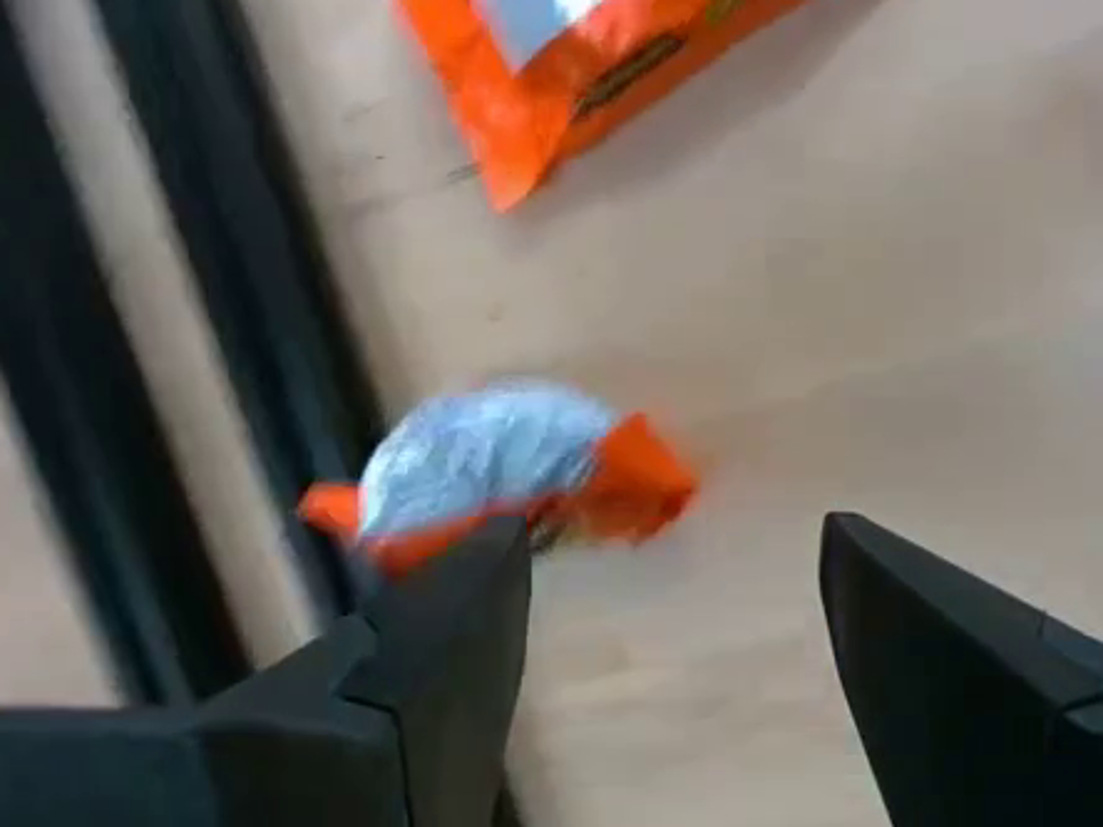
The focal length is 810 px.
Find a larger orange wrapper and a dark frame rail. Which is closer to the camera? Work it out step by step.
Larger orange wrapper: pixel (607, 23), depth ≈ 13.2 cm
Dark frame rail: pixel (234, 309), depth ≈ 16.0 cm
Compare the depths: 13.2 < 16.0
Answer: larger orange wrapper
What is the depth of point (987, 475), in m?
0.142
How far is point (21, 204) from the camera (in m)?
0.167
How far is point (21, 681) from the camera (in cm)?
19.8
